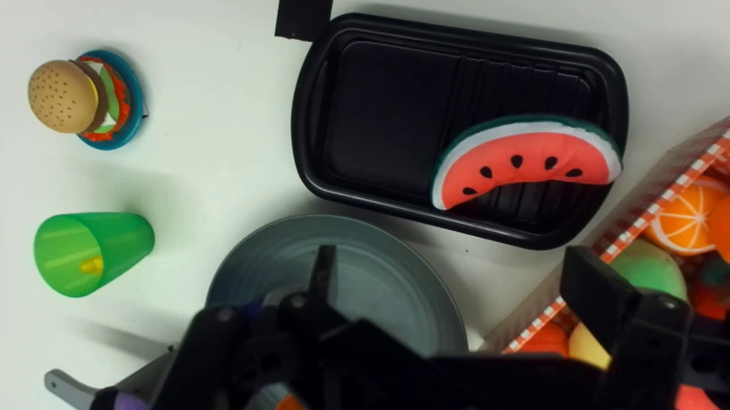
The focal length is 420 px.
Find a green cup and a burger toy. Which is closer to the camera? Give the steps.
Green cup: at (80, 266), depth ≈ 42.0 cm
Burger toy: at (84, 91), depth ≈ 37.8 cm
Comparison: 37.8 < 42.0
Closer: burger toy
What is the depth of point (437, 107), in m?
0.356
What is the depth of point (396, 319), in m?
0.393
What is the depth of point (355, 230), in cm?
36.6
